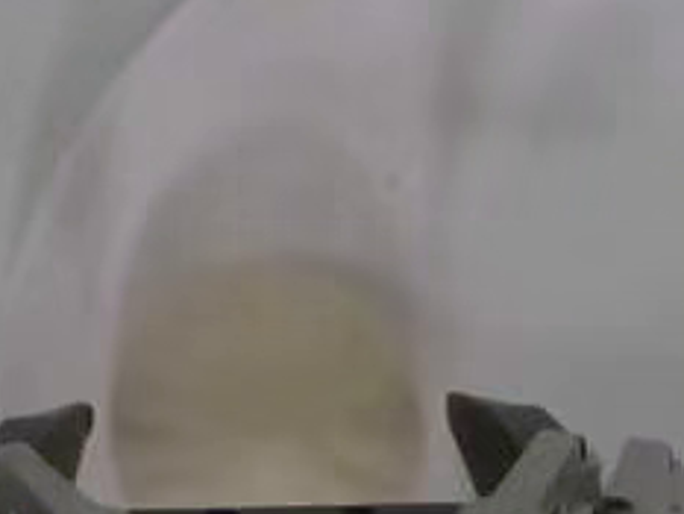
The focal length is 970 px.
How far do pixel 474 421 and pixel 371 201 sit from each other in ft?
0.225

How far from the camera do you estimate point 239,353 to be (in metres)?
0.264

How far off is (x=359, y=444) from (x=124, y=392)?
0.215 feet

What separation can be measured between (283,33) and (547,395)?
12.1 cm

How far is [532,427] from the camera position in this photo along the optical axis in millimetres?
214

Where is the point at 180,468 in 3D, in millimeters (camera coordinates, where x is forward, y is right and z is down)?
(262, -44, 57)

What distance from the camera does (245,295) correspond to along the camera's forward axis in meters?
0.263

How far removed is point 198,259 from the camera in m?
0.259

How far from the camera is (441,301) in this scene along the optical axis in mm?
271

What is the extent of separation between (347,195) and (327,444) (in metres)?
0.068

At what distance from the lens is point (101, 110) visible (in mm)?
243

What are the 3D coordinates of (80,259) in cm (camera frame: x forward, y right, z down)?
(24.8, -6.9, 0.1)

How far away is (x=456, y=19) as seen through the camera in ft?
0.856

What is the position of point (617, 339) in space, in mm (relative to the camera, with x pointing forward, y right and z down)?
(274, 74, 22)

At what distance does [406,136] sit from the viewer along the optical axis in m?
0.266

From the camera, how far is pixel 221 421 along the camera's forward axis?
26.4cm

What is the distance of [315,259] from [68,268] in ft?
0.218

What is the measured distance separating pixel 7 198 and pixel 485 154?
13.5cm
